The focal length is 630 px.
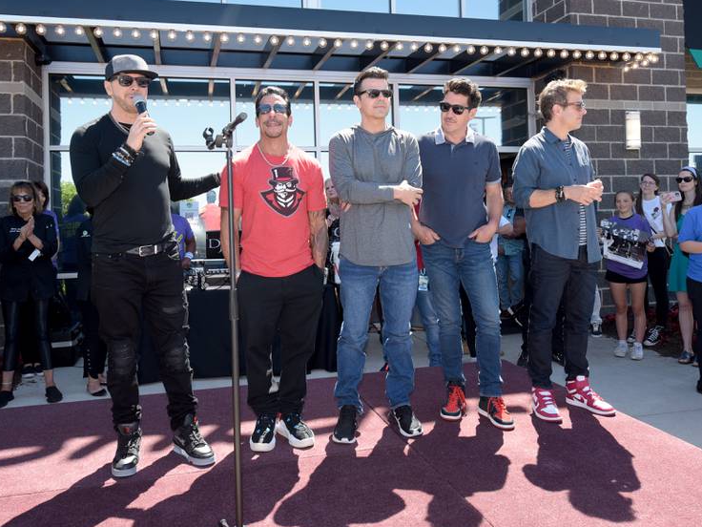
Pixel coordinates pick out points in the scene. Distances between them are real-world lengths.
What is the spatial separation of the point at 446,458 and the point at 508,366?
8.59ft

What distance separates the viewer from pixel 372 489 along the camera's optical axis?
323 centimetres

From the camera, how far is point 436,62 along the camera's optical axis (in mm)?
8558

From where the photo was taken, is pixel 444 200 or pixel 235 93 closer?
pixel 444 200

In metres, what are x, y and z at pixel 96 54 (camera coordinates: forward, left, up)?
(7.38, 2.98, 2.44)

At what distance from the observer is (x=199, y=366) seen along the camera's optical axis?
588 cm

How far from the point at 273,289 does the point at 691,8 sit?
8.76 m

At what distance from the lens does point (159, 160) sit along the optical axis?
3.54 meters

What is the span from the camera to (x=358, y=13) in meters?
6.87

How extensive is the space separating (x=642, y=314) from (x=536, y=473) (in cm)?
382

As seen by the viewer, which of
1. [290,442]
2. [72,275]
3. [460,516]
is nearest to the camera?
[460,516]

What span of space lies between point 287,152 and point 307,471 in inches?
73.0

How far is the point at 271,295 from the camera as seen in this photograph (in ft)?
12.2

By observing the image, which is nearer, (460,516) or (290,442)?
(460,516)

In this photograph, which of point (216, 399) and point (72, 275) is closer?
point (216, 399)

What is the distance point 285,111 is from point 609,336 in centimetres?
573

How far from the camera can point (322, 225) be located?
3.87m

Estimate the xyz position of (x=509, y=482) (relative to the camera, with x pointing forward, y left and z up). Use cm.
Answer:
(329, -83, -115)

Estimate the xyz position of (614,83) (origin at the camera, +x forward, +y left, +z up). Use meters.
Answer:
(8.66, -3.65, 2.49)

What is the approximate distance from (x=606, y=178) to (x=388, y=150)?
578 centimetres

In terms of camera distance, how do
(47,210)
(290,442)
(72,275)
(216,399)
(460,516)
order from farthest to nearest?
(72,275) → (47,210) → (216,399) → (290,442) → (460,516)

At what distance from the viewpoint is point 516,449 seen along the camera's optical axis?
12.4 ft

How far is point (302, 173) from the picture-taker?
3.78 m
